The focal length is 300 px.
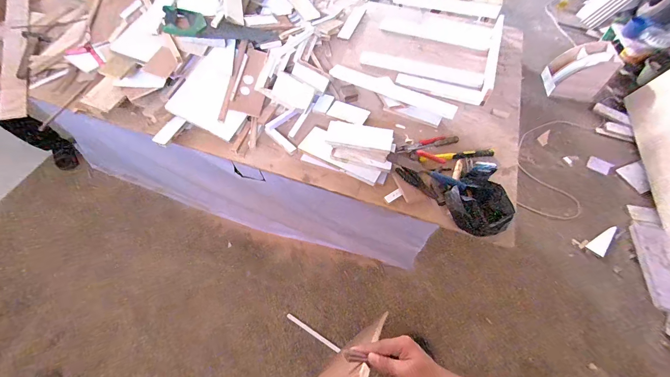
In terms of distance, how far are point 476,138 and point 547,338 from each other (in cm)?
78.7

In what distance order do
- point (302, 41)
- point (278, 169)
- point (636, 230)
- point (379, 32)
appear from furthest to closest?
1. point (636, 230)
2. point (379, 32)
3. point (302, 41)
4. point (278, 169)

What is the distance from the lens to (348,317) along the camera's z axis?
4.929 feet

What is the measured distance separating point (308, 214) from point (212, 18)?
90.0cm

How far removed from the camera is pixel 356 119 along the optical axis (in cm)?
108.2

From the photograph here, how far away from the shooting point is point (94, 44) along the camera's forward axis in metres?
1.211

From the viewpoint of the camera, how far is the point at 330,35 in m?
1.386

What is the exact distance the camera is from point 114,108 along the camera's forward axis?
3.563 ft

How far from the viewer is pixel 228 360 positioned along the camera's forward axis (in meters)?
1.385

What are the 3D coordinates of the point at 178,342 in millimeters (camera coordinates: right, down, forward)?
(-764, 754, 1445)

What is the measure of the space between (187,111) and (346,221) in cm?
81.7

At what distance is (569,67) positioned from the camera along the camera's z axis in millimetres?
2103

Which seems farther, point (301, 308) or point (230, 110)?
point (301, 308)

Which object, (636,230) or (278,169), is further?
(636,230)

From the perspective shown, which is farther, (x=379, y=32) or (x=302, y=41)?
(x=379, y=32)

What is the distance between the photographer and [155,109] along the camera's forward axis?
1104mm

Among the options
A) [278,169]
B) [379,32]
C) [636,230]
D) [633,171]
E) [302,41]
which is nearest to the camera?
[278,169]

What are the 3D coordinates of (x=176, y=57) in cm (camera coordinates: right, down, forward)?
(-55.5, -45.9, 103.3)

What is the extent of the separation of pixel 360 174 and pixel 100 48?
1.202 meters

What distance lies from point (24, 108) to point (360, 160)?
141.2cm

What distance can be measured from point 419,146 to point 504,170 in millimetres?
287

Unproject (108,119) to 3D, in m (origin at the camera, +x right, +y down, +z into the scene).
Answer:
(-0.846, -0.256, 1.104)

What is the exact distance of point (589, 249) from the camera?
1599mm
